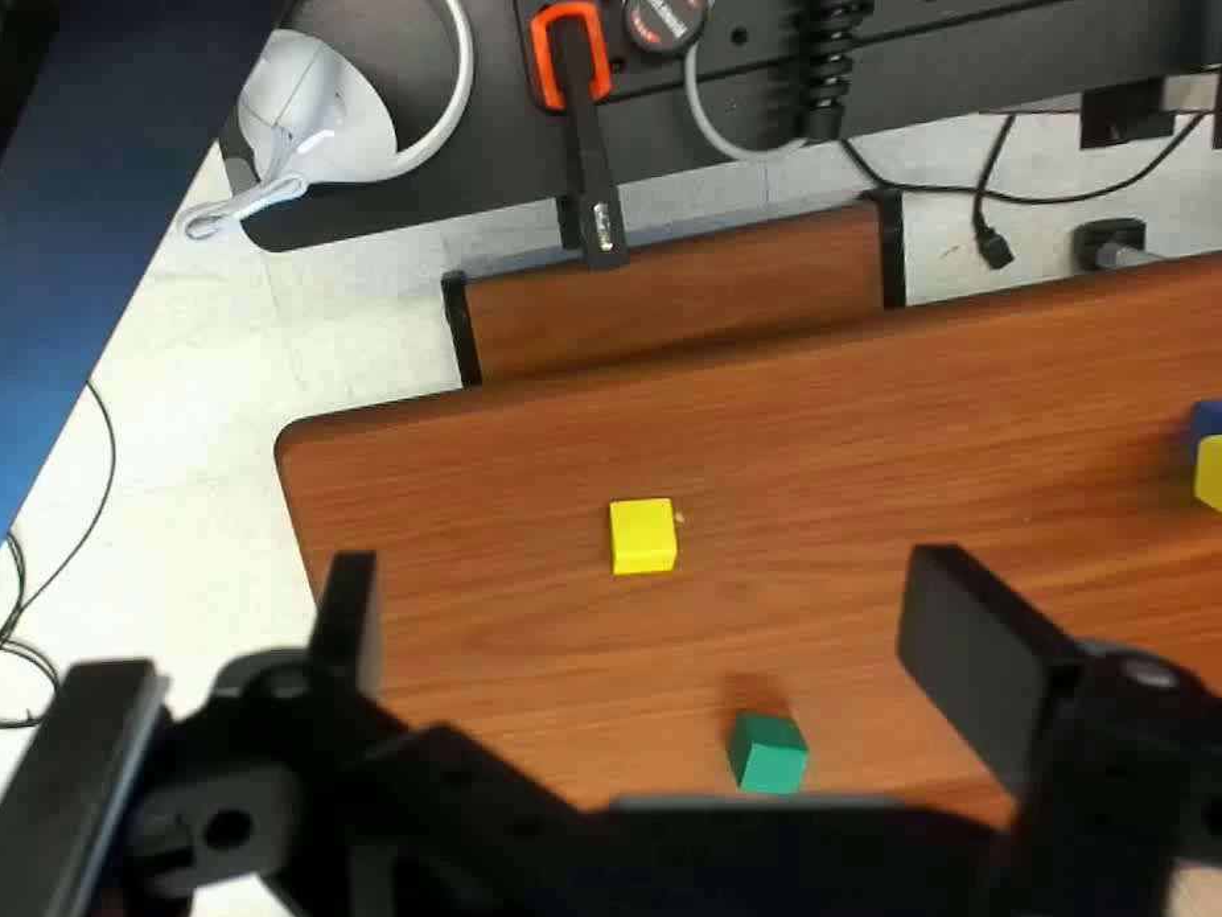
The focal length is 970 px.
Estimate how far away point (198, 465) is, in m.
1.383
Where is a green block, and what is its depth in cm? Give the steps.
Pixel: (766, 741)
Edge pixels: (728, 748), (808, 762)
Size in pixels = √((808 − 728)² + (762 − 748)²) = 81 px
Actual size ≈ 4.2 cm
Depth = focal length × actual size / size in pixels = 970 × 4.2 / 81 = 50.3 cm
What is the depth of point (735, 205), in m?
1.170
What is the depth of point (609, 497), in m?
0.492
